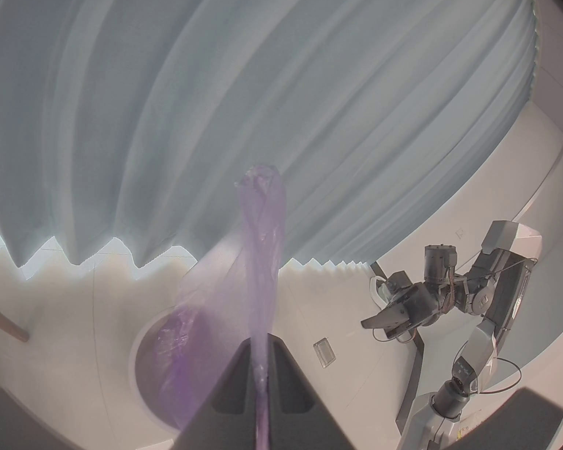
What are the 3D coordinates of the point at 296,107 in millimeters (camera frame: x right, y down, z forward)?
(34, -238, 355)

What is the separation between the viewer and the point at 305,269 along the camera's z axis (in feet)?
3.478

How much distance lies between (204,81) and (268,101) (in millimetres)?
140

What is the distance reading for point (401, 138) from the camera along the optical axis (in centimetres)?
56.8

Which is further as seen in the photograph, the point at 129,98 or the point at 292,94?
the point at 292,94

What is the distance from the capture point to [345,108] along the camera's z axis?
43.4 cm

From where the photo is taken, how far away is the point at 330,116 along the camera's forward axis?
1.216ft

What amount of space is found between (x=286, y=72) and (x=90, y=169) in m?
0.385

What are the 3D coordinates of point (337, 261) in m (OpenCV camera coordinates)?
(0.374, 0.232, 1.220)

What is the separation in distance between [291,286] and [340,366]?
441 mm

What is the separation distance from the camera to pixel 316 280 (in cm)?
106.1

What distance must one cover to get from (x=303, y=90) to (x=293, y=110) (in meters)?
0.046

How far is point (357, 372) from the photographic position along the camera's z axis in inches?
28.98

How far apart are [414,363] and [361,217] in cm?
143.9

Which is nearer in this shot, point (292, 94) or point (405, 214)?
point (292, 94)

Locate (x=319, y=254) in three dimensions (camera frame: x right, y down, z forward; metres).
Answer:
(0.216, 0.164, 1.060)

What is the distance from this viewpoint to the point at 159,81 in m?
0.224

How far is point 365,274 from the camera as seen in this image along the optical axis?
1.639m

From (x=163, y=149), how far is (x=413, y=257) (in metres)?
1.975

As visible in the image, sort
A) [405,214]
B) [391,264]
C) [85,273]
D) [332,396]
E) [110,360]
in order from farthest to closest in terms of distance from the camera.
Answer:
1. [391,264]
2. [405,214]
3. [332,396]
4. [85,273]
5. [110,360]

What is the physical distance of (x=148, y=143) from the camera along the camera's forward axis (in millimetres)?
273

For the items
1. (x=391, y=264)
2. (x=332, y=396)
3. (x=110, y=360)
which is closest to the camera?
(x=110, y=360)
